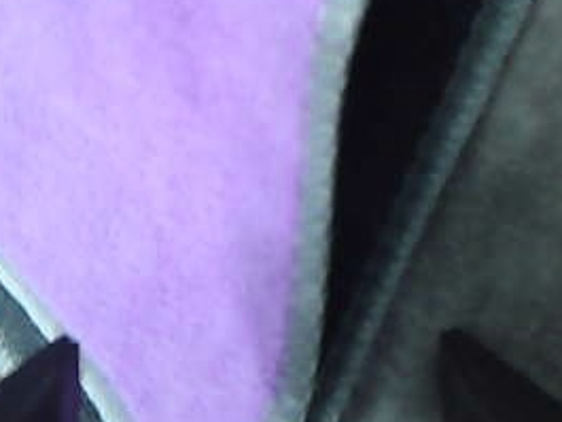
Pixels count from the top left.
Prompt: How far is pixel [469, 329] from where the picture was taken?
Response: Somewhere near 0.125 meters.

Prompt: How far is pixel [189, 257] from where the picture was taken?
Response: Somewhere near 0.152 meters.

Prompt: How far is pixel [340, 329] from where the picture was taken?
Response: Somewhere near 0.135 meters.

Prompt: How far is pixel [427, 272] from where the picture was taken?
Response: Somewhere near 0.130 meters.

